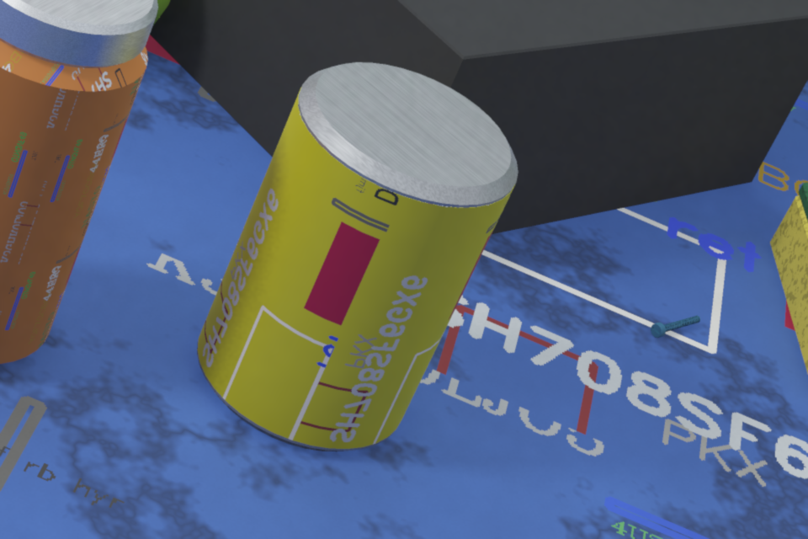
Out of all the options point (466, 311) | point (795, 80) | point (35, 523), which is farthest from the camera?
point (795, 80)

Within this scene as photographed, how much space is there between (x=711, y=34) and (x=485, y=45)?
131mm

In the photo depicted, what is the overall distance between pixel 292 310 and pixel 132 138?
0.557 ft

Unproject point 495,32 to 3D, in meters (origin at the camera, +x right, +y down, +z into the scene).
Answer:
(0.033, -0.086, 0.841)

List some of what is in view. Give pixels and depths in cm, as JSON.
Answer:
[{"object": "bolt", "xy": [662, 328], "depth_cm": 89.1}]

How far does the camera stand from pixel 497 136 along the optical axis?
2.424 ft

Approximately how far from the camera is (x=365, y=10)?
847 mm

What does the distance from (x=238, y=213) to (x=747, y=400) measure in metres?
0.207

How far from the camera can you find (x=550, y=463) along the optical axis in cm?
80.1

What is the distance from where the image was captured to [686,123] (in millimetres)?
954

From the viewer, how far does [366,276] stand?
2.340ft

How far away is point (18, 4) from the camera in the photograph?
0.653 meters

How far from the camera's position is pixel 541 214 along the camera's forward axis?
0.925 m

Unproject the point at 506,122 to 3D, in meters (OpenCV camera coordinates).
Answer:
(0.038, -0.055, 0.862)

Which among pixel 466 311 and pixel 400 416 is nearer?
pixel 400 416

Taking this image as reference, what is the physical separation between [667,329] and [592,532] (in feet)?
0.461

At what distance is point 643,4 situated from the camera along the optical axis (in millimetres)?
910

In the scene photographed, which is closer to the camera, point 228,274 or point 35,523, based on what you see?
point 35,523
